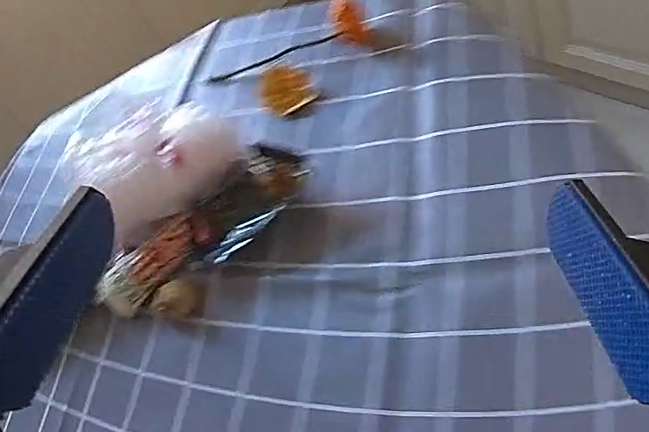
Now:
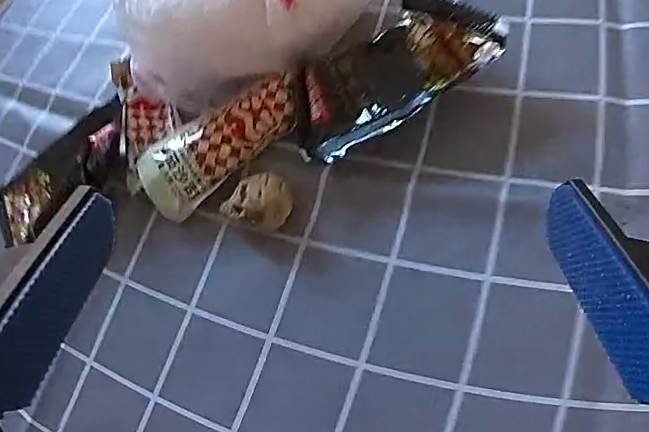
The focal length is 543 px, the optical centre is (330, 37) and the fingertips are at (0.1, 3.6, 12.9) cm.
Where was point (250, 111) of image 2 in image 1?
[166, 240]
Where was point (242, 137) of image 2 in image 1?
[162, 258]
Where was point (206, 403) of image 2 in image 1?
[152, 430]
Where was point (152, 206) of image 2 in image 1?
[111, 312]
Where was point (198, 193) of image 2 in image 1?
[138, 297]
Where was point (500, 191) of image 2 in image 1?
[325, 274]
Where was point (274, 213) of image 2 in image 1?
[181, 304]
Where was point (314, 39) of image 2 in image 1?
[200, 187]
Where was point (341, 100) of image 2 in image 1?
[221, 225]
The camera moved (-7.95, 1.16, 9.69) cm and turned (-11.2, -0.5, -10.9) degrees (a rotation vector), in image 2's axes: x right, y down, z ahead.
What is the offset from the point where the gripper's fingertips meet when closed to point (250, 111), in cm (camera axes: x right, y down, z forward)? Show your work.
In image 1: (166, 240)
Lens distortion: too large to triangulate
Estimated depth ≈ 21.6 cm
Right of the camera = (x - centre x) · depth / focal length = (250 - 330) · 21.6 / 543 = -3.2 cm
Down from the camera = (y - centre y) · depth / focal length = (111 - 37) · 21.6 / 543 = 2.9 cm
Offset = (right, down, depth) - fingertips = (-3.2, 2.9, 21.6) - (0.1, 3.6, 12.9) = (-3.3, -0.7, 8.7) cm
Between the fingers? no
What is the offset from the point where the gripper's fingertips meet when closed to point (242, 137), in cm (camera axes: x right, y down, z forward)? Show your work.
In image 1: (162, 258)
Lens distortion: too large to triangulate
Estimated depth ≈ 21.1 cm
Right of the camera = (x - centre x) · depth / focal length = (242 - 330) · 21.1 / 543 = -3.4 cm
Down from the camera = (y - centre y) · depth / focal length = (137 - 37) · 21.1 / 543 = 3.9 cm
Offset = (right, down, depth) - fingertips = (-3.4, 3.9, 21.1) - (0.1, 3.6, 12.9) = (-3.5, 0.3, 8.2) cm
Between the fingers? no
